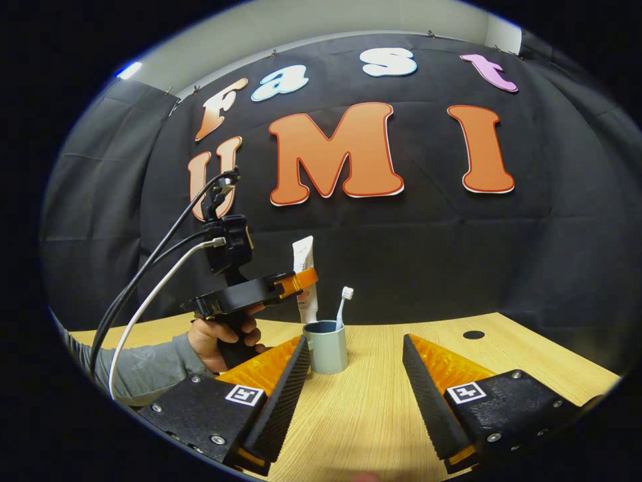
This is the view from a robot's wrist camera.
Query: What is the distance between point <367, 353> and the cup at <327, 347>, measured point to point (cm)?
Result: 12.5
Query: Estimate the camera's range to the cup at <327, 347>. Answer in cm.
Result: 30.1
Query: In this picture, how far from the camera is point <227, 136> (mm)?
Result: 580
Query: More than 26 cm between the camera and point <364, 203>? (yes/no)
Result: yes
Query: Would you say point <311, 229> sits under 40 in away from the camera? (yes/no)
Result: yes
